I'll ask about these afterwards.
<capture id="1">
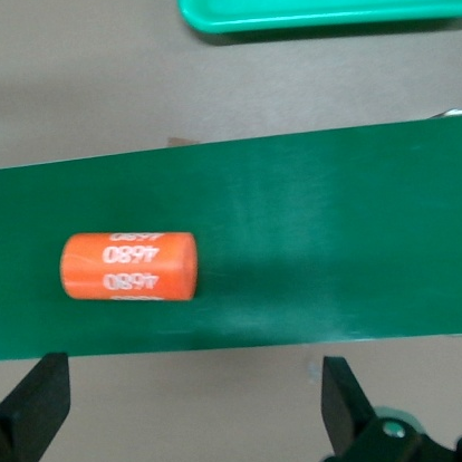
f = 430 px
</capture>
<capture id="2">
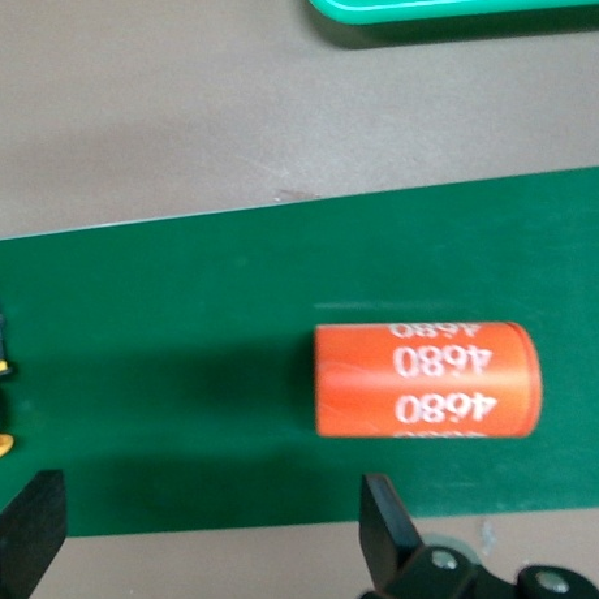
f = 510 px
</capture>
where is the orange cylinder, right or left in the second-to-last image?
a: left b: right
a
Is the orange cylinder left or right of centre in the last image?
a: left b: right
b
